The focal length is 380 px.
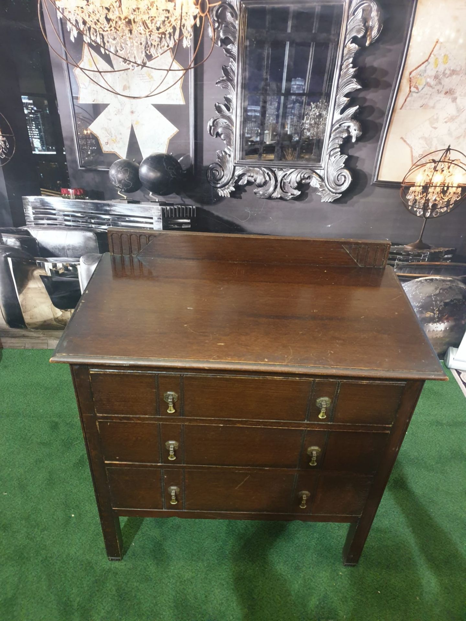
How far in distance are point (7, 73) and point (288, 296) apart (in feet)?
6.80

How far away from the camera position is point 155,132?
220cm

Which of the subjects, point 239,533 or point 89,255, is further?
point 89,255

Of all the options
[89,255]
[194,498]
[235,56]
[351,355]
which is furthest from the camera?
[89,255]

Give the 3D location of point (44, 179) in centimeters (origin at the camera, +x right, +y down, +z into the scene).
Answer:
(-118, -82, 240)

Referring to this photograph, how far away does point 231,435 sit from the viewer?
142 cm

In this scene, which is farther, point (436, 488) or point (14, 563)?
point (436, 488)

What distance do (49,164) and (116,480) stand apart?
1.90 m

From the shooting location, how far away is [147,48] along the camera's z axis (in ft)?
6.56

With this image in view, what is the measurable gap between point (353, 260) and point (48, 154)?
190 cm

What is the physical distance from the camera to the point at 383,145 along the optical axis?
217cm

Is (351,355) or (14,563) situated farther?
(14,563)

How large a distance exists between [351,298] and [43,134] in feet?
6.62

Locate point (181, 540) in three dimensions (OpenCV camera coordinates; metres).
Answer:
(-0.25, 1.11, 1.85)

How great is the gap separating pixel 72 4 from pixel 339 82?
4.61ft

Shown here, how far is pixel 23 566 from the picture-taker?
5.61ft

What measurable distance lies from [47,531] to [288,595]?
116 cm

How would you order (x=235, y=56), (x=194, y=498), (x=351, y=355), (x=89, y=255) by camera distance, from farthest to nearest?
(x=89, y=255), (x=235, y=56), (x=194, y=498), (x=351, y=355)

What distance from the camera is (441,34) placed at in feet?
6.37

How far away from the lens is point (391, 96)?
6.75ft

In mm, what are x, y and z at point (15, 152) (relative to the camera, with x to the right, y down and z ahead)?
(-1327, -965, 2346)

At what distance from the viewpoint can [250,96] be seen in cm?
208

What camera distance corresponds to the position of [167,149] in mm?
2230
